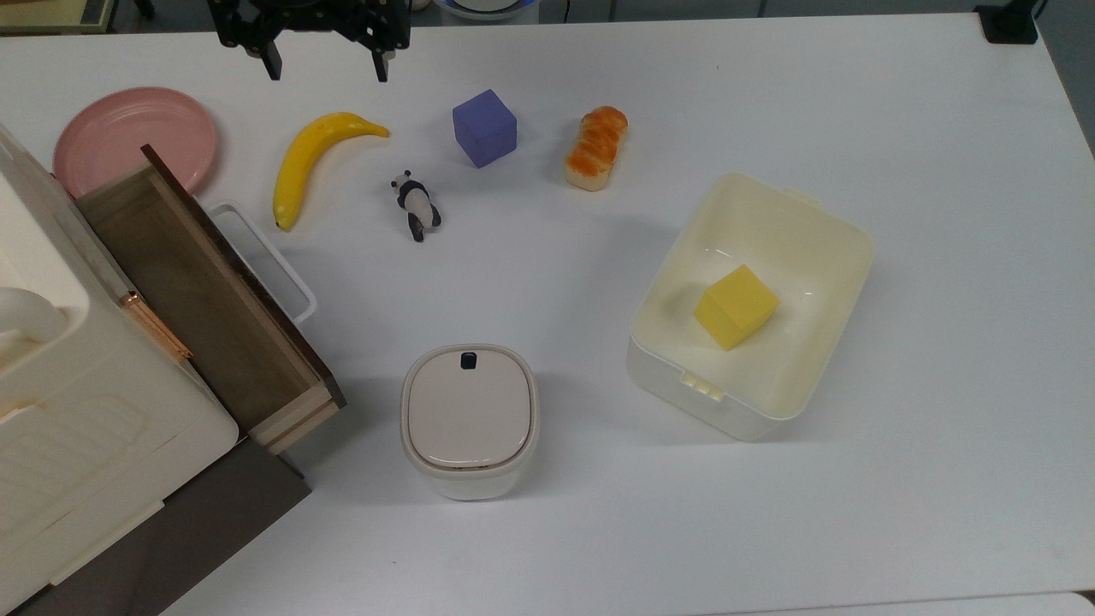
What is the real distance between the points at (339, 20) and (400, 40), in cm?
5.1
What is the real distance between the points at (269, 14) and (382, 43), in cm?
8.8
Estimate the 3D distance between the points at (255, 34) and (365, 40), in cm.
8.7
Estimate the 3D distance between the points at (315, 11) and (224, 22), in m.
0.079
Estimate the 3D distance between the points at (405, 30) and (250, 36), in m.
0.125
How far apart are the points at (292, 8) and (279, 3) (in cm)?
3.9
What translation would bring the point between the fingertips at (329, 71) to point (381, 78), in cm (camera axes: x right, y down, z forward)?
4.8, 0.8, -0.8
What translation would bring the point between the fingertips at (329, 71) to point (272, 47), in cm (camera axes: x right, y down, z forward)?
-4.3, -1.4, -2.0
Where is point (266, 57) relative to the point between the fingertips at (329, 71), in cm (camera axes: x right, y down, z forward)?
-4.4, -0.1, -3.3
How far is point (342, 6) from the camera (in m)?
0.586
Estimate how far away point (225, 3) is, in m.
0.582
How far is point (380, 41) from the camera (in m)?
0.624
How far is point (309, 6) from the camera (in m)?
0.586
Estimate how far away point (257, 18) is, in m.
0.623
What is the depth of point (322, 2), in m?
0.583
